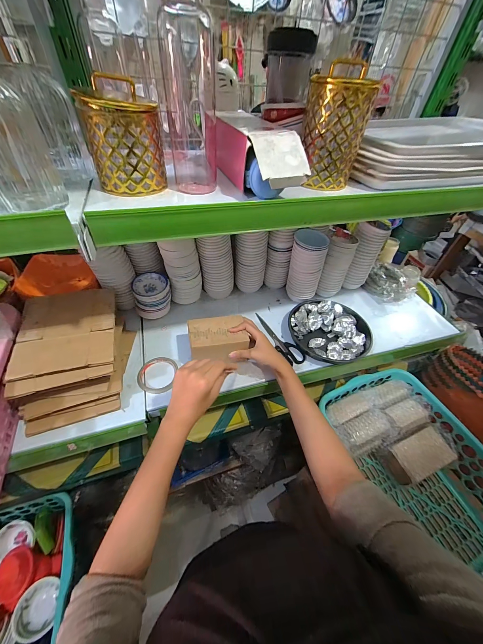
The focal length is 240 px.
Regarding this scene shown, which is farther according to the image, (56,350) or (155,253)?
(155,253)

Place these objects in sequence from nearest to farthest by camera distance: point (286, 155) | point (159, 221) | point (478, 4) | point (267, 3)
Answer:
1. point (286, 155)
2. point (159, 221)
3. point (478, 4)
4. point (267, 3)

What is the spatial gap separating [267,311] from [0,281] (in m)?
0.669

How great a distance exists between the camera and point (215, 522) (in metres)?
1.214

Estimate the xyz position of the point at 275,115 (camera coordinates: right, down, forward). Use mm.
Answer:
(57, -349, 413)

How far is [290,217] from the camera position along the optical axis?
402 mm

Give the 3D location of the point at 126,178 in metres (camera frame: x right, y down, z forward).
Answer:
(-0.162, -0.201, 0.342)

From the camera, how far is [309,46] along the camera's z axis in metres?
0.434

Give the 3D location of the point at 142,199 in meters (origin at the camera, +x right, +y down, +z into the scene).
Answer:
(-0.145, -0.179, 0.358)

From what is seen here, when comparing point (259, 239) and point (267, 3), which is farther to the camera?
point (267, 3)

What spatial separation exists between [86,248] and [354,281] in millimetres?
723

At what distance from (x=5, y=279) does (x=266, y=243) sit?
0.650 meters

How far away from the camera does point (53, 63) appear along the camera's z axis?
16.93 inches

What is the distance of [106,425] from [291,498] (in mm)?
758

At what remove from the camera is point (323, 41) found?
1.710 m

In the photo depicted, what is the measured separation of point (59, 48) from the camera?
407mm

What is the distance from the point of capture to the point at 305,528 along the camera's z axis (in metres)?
0.833

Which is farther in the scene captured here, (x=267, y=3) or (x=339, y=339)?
(x=267, y=3)

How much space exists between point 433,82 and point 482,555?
3.811ft

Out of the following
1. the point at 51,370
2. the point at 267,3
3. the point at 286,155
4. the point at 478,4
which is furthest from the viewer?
the point at 267,3

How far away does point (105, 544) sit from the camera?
334 mm

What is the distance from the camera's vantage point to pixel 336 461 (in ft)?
1.394

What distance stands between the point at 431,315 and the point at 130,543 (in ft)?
2.963
